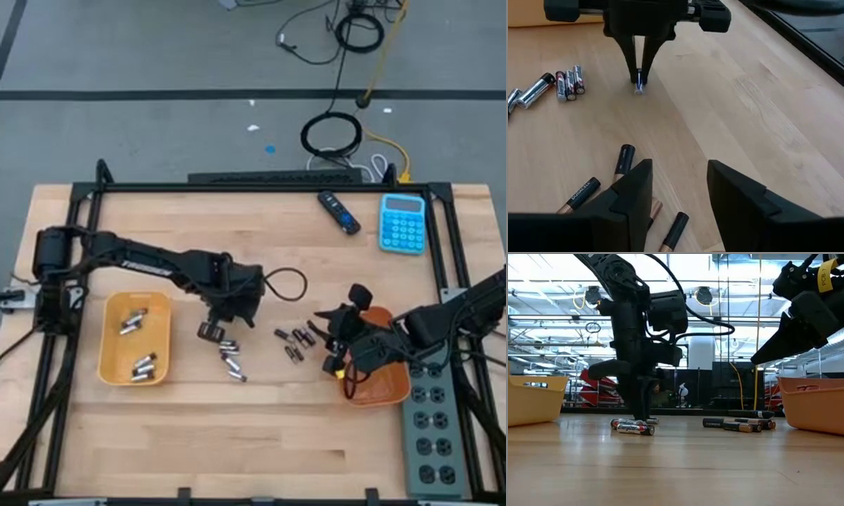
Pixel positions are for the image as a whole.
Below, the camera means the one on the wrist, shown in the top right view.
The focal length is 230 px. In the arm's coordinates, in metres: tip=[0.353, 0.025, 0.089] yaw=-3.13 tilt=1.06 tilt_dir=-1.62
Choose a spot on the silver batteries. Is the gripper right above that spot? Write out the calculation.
Silver batteries: pixel (539, 87)
Going straight down, the gripper lands at: (661, 229)
Offset right in the image ≈ -0.134 m
Offset up in the image ≈ 0.138 m
Image right, in the arm's axes = (cos(yaw), sin(yaw)) = (cos(-3.13), sin(-3.13)) = (-1.000, -0.012)
Image up, in the arm's axes = (-sin(yaw), cos(yaw)) = (0.012, -1.000)
Move = offset right × image right + offset up × image up = -0.134 × (-1.000, -0.012) + 0.138 × (0.012, -1.000) = (0.136, -0.136) m
Goal = tip + move = (0.353, 0.025) + (0.136, -0.136) = (0.489, -0.111) m
Length of the move = √(0.136² + (-0.136)²) = 0.192 m
Lined up (within 0.02 m)? 0.192 ≥ 0.02, so no
